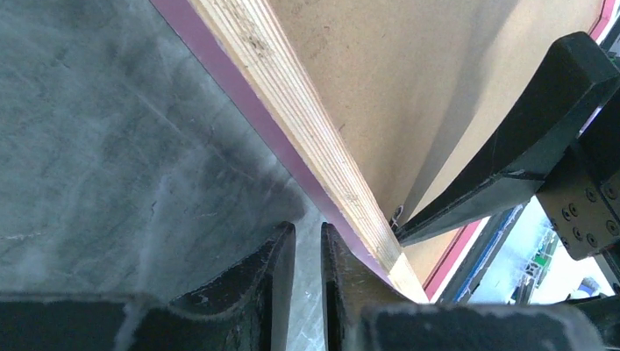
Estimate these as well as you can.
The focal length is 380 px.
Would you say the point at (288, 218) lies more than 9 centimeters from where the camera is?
Yes.
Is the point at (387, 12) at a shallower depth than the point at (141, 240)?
No.
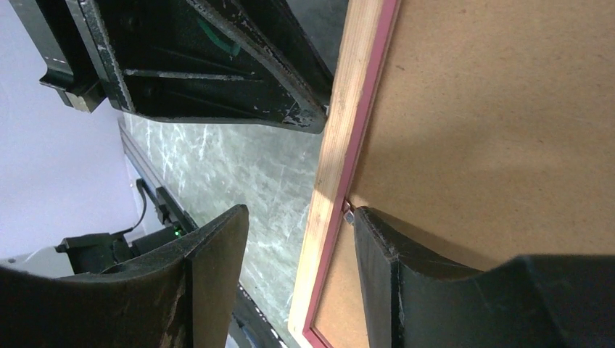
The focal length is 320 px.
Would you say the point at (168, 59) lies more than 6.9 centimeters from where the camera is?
Yes.
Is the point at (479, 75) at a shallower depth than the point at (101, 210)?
Yes.
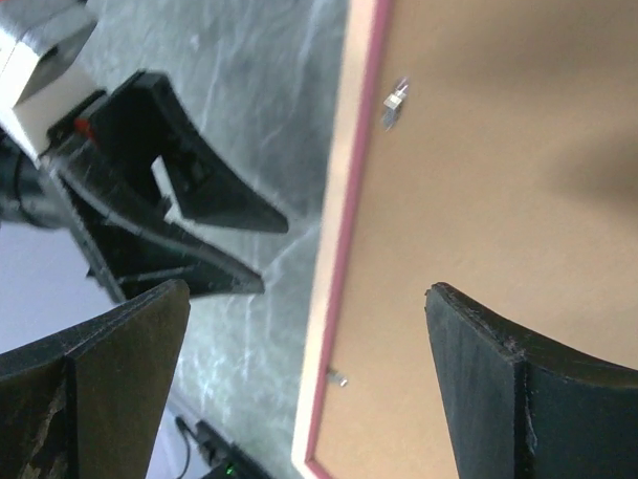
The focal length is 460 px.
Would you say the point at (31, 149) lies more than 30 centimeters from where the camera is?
No.
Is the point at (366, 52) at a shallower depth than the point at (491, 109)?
No.
